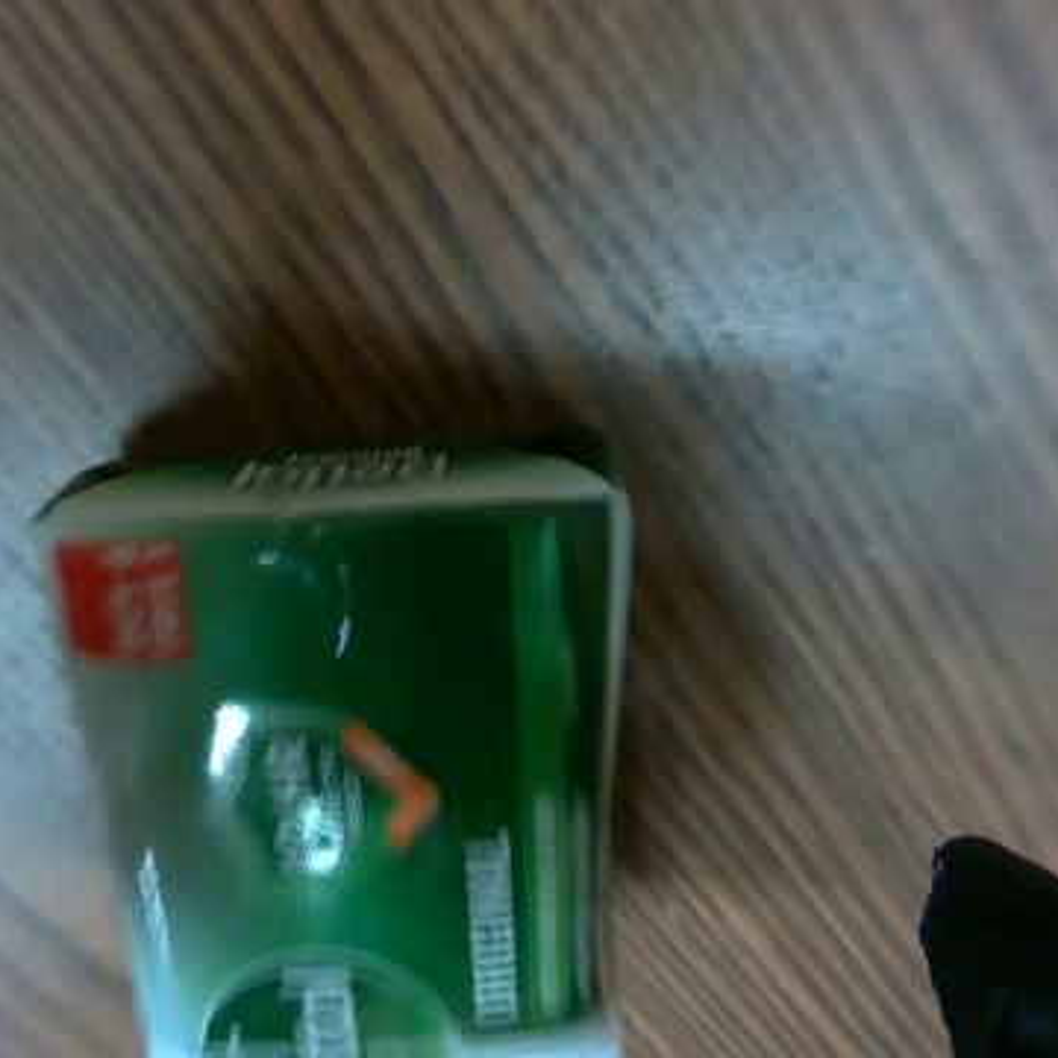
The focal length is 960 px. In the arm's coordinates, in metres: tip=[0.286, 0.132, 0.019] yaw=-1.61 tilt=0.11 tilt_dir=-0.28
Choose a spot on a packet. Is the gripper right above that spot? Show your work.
Packet: pixel (339, 612)
Going straight down, the gripper lands at: (455, 869)
Error right in the picture ≈ -0.010 m
Error up in the picture ≈ 0.030 m
Picture right, in the arm's axes = (cos(yaw), sin(yaw)) = (cos(-1.61), sin(-1.61)) = (-0.039, -0.999)
Picture up, in the arm's axes = (-sin(yaw), cos(yaw)) = (0.999, -0.039)
Move = error right × picture right + error up × picture up = -0.010 × (-0.039, -0.999) + 0.030 × (0.999, -0.039) = (0.030, 0.009) m
Goal = tip + move = (0.286, 0.132) + (0.030, 0.009) = (0.316, 0.141) m
Length of the move = √(0.030² + 0.009²) = 0.031 m
Lined up (within 0.02 m)? 0.031 ≥ 0.02, so no
